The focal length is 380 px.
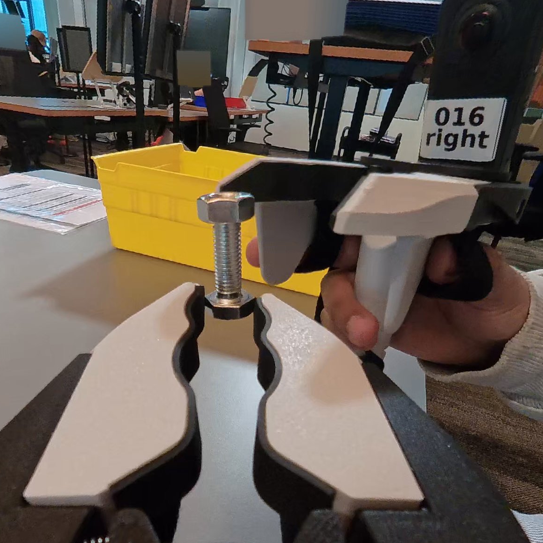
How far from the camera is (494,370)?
0.212 metres

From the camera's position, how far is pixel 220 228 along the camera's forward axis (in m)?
0.120

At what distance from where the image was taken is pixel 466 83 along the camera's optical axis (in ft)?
0.693

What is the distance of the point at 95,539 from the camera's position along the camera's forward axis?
2.17 inches

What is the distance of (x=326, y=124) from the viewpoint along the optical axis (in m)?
1.704

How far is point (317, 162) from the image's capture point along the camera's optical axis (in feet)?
0.549

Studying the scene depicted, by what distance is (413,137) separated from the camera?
17.043 feet

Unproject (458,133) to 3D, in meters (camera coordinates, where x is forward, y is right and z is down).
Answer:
(0.222, 0.096, -0.070)

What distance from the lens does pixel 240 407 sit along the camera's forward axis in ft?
0.794

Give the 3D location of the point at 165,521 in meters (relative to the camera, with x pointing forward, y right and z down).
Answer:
(0.159, -0.050, 0.119)

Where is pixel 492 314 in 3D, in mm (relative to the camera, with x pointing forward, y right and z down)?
(197, 107, 23)

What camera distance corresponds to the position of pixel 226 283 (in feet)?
0.413
